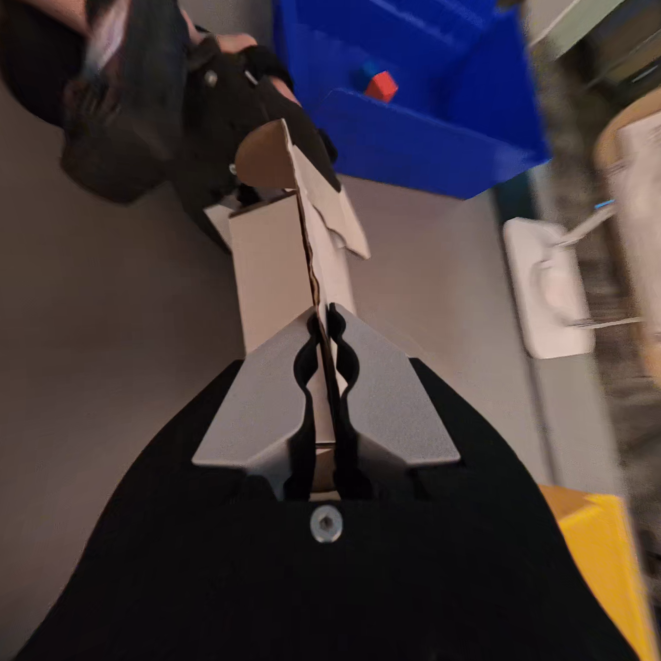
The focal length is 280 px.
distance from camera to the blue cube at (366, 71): 0.332 metres
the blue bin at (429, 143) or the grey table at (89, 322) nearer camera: the grey table
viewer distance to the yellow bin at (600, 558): 0.271 metres
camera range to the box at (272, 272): 0.166 metres
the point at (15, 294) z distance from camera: 0.192 metres
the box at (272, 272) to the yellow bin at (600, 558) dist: 0.409 metres
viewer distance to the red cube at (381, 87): 0.331 metres
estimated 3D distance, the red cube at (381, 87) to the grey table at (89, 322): 0.391 metres
